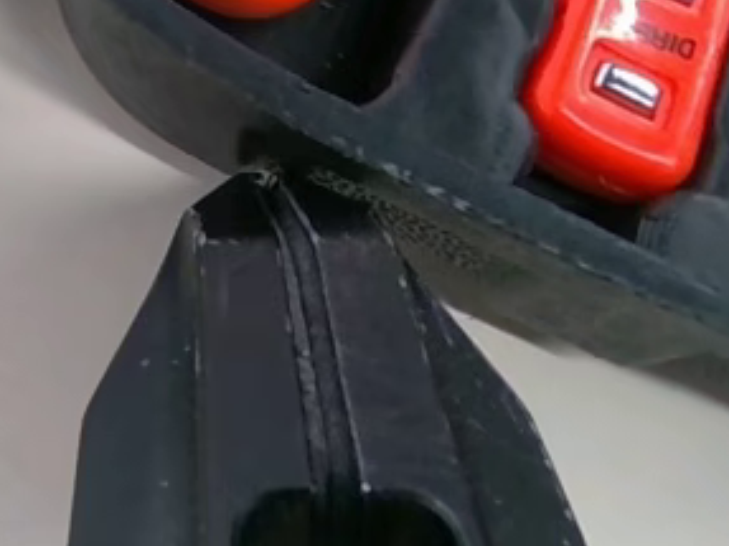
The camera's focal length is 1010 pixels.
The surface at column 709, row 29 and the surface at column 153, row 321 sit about 7 centimeters from each other.
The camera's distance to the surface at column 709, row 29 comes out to 10 centimeters.
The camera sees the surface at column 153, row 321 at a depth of 7 centimeters.
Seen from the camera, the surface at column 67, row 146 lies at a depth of 10 centimeters.
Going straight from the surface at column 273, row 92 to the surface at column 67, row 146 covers 3 centimeters.
